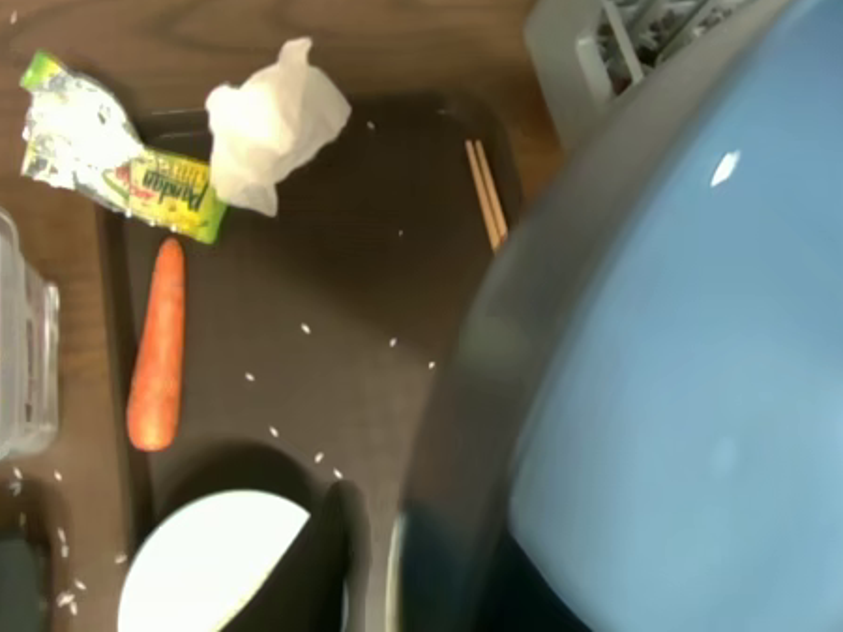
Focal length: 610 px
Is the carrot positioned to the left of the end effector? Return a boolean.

true

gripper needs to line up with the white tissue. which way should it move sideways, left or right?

left

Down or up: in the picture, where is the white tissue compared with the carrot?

up

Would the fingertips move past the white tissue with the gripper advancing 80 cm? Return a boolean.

true

